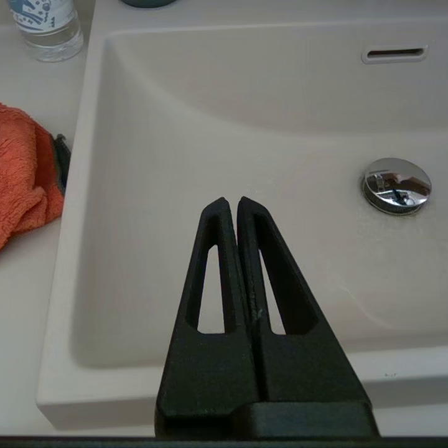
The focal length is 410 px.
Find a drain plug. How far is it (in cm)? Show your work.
Pixel: (394, 184)
Edge pixels: (363, 176), (428, 196)
Apparent size = √((428 − 363)² + (196 − 176)²) = 68 px
True size ≈ 6.6 cm
Distance from the camera = focal length × true size ÷ apparent size = 410 × 6.6 ÷ 68 = 39.8 cm
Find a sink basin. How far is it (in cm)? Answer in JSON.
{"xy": [245, 104], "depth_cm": 44.7}
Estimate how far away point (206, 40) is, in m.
0.401
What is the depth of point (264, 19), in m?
0.400
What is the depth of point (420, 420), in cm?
24.5
